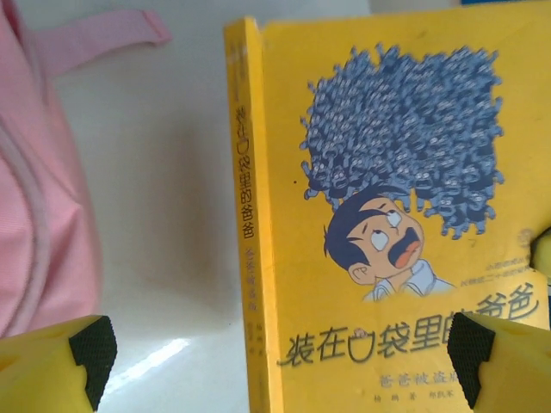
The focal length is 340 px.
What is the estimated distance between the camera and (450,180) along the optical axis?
0.15m

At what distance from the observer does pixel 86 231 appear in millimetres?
169

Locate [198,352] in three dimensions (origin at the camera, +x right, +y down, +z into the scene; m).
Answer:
(-0.064, 0.121, 0.278)

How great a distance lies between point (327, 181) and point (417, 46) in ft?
0.24

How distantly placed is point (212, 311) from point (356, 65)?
227 millimetres

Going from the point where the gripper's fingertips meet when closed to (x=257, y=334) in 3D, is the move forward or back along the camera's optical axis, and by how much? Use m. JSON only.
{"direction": "forward", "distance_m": 0.062}

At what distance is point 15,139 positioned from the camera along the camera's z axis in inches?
5.59

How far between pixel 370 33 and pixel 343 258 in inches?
4.09

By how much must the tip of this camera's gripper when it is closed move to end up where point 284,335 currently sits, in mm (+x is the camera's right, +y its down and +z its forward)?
(2, 26, 64)

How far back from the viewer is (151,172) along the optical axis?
260mm

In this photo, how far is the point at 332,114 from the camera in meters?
0.16

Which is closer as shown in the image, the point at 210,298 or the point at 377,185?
the point at 377,185

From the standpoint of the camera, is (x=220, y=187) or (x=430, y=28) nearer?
(x=430, y=28)

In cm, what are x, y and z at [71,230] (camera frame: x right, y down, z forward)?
(-9.9, 1.2, 16.2)

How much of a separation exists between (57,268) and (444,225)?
18.3cm

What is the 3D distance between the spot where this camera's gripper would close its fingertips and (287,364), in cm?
7.6

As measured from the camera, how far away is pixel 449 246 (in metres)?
0.16

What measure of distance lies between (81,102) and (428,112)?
0.702 ft

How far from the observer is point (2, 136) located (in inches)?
5.42

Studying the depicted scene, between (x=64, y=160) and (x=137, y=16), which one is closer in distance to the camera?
(x=64, y=160)

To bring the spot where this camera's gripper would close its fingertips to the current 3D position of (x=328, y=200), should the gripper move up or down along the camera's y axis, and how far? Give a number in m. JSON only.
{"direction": "up", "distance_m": 0.038}

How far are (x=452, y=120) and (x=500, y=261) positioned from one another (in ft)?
0.23

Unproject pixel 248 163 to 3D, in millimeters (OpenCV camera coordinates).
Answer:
(-12, -19, 153)

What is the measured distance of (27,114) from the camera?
15.4cm

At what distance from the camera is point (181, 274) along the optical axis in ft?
0.89
